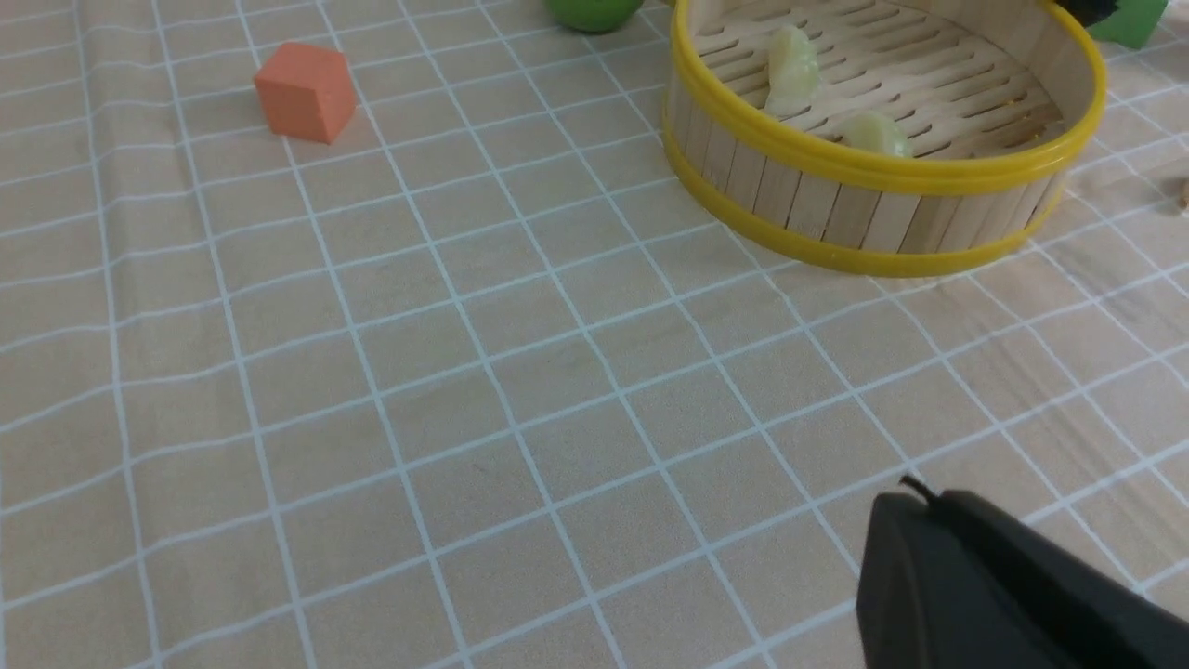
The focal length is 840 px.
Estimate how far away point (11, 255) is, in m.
0.393
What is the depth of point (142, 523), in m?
0.313
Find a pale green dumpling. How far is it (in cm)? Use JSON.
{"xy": [873, 133], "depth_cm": 40.1}
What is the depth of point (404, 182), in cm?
43.9
